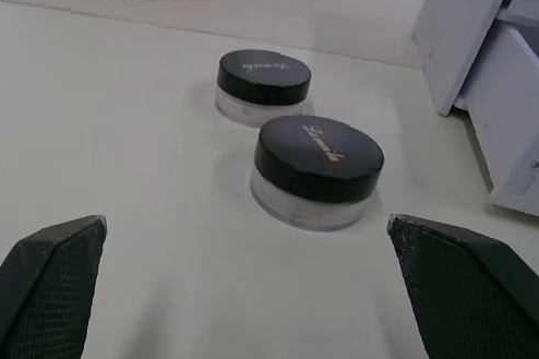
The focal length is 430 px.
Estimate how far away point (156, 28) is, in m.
0.359
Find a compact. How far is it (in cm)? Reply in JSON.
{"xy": [318, 168], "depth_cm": 16.5}
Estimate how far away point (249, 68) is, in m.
0.241
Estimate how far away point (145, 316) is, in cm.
13.5
